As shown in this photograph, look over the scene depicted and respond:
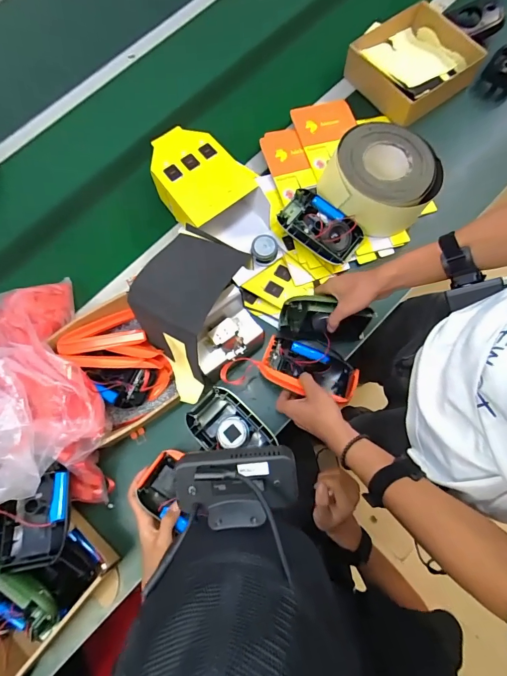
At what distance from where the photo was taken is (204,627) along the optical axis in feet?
0.771

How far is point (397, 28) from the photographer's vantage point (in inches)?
32.22

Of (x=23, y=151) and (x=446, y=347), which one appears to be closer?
(x=446, y=347)

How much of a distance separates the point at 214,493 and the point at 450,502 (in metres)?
0.285

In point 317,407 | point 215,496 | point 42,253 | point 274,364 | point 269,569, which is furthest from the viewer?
point 42,253

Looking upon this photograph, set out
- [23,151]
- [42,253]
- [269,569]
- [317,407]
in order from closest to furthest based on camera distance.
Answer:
[269,569], [317,407], [42,253], [23,151]

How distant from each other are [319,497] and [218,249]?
41.8cm

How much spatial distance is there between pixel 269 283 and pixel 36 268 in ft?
1.525

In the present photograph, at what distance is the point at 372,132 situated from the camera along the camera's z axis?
67.0cm

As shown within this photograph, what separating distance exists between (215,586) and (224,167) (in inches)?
25.84

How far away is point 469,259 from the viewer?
1.585ft

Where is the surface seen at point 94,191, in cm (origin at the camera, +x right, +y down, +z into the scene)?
(-33.0, -30.5, 76.9)

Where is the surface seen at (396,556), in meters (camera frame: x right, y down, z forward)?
(0.480, 0.734, 1.243)

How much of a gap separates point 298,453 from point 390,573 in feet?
0.896

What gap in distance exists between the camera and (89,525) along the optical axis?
0.595 meters

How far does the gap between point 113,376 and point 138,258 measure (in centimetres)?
24.7

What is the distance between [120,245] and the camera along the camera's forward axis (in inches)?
28.91

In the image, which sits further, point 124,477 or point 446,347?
point 124,477

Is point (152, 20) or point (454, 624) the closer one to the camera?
point (454, 624)

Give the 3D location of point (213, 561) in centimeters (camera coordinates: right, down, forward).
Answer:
(-3.0, 16.9, 27.9)

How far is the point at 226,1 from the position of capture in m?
0.933

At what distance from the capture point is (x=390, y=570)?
2.071 feet

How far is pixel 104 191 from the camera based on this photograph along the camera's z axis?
77.9 centimetres
